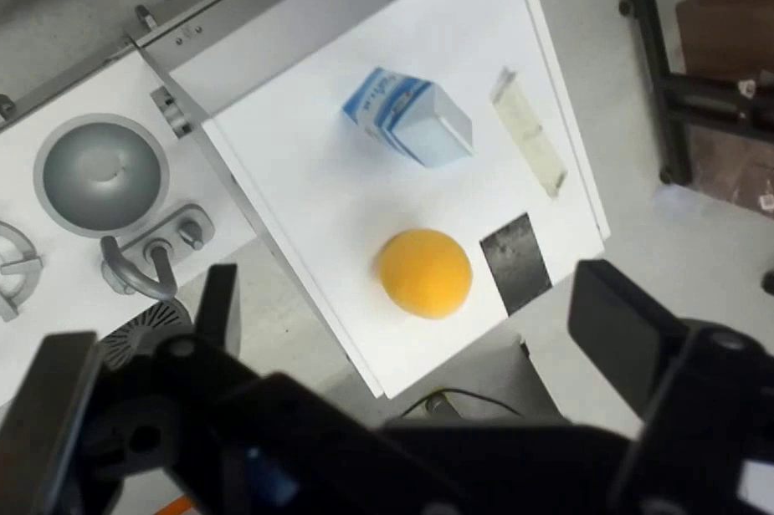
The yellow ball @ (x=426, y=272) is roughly 7 cm across.
